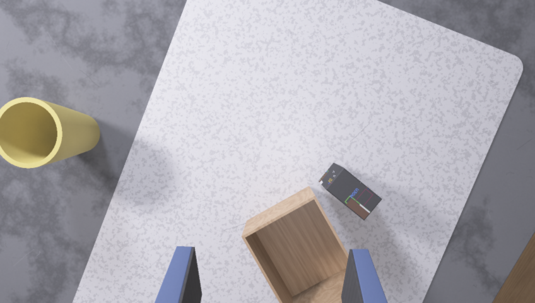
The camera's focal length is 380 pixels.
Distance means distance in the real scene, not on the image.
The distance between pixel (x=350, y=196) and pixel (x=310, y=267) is 9.2 cm.
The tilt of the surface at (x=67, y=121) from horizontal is 85°.
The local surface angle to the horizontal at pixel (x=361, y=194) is 0°.
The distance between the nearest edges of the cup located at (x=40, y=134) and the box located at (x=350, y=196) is 19.7 cm.
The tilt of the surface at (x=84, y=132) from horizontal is 84°.
